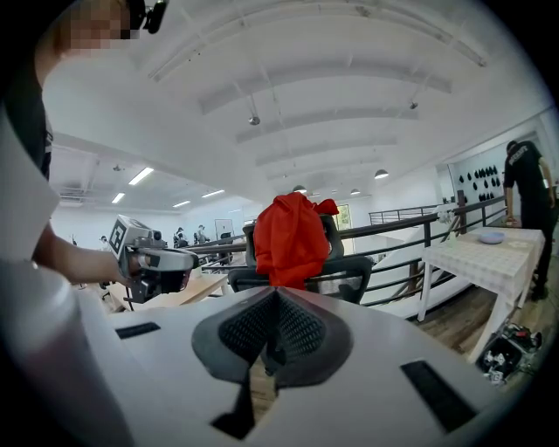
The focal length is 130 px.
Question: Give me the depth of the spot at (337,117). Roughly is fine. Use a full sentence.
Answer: The distance from the camera to the spot at (337,117) is 2.7 m.

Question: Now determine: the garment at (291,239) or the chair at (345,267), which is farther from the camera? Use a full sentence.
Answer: Of the garment at (291,239) and the chair at (345,267), the one with the larger depth is the chair.

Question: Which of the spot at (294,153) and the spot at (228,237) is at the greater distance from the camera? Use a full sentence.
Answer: Comparing how far the spot at (294,153) and the spot at (228,237) are from the camera, the farther is the spot at (294,153).

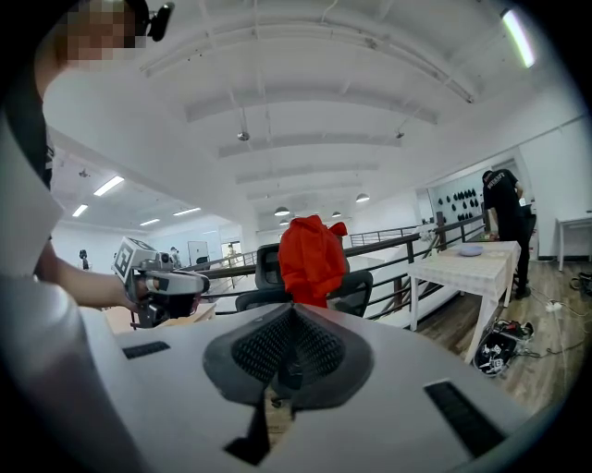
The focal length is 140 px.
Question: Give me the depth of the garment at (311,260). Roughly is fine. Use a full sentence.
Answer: The distance from the camera to the garment at (311,260) is 0.3 m.

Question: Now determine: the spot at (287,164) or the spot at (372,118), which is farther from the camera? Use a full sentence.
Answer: Of the spot at (287,164) and the spot at (372,118), the one with the larger depth is the spot at (287,164).

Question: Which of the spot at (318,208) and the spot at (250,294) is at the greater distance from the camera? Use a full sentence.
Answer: Comparing how far the spot at (318,208) and the spot at (250,294) are from the camera, the farther is the spot at (318,208).

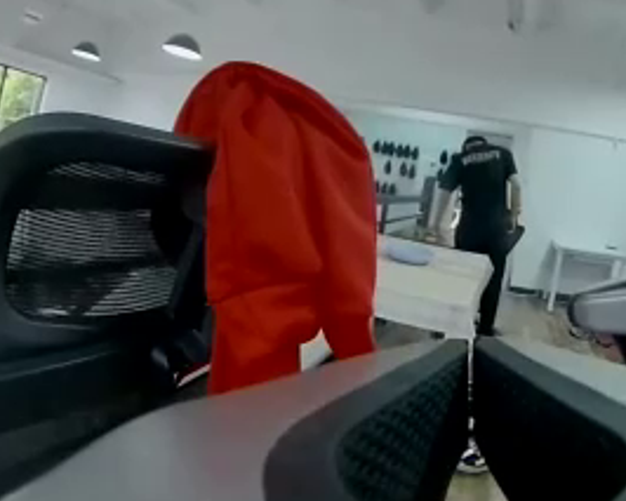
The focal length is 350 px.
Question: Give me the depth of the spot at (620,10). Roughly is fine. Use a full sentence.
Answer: The distance from the camera to the spot at (620,10) is 2.1 m.

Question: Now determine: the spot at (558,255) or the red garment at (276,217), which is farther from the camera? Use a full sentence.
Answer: Of the spot at (558,255) and the red garment at (276,217), the one with the larger depth is the spot at (558,255).

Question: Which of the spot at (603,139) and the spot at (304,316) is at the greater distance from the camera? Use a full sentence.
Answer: Comparing how far the spot at (603,139) and the spot at (304,316) are from the camera, the farther is the spot at (603,139).

